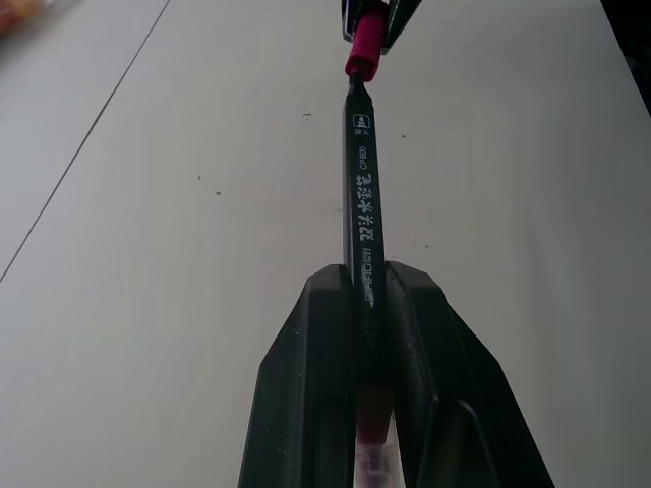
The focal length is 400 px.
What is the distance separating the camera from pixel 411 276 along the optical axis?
0.264 ft

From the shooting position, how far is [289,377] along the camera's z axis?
2.50 inches

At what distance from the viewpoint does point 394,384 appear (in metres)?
0.077

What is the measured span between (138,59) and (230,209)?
0.210m

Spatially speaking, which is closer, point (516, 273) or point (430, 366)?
point (430, 366)

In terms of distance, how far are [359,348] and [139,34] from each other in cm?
40.7

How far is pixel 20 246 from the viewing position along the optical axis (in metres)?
0.248

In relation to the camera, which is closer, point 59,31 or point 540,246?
point 540,246

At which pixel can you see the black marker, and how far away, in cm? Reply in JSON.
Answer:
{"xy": [364, 203], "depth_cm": 9.8}

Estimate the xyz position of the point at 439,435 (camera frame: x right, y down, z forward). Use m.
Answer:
(0.018, 0.029, 0.061)

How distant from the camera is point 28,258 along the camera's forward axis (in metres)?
0.243

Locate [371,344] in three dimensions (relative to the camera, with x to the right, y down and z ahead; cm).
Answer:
(1.0, 2.0, 8.2)

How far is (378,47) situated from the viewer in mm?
118

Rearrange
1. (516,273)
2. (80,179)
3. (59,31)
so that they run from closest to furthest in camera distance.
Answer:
1. (516,273)
2. (80,179)
3. (59,31)

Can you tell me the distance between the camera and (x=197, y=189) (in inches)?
10.09

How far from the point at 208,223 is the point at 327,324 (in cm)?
18.7

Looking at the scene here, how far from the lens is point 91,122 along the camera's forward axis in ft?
1.007

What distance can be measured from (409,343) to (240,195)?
198mm
